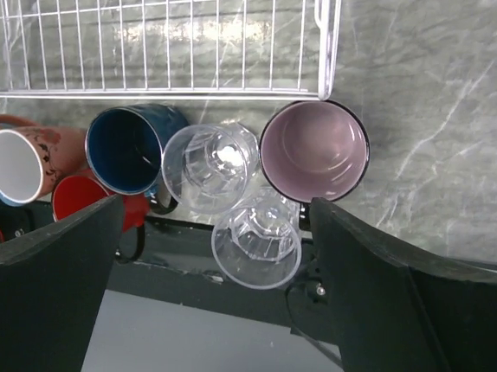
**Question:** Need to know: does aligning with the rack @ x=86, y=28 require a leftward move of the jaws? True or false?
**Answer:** true

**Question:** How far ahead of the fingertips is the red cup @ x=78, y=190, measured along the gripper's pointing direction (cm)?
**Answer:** 14.5 centimeters

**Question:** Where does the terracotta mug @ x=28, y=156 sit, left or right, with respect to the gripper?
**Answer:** left

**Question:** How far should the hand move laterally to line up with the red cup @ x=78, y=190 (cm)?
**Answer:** left: 16.8 centimeters

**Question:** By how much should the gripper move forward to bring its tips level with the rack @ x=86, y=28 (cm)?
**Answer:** 30.6 centimeters

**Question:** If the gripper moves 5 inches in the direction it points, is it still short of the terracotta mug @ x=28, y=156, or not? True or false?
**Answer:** true

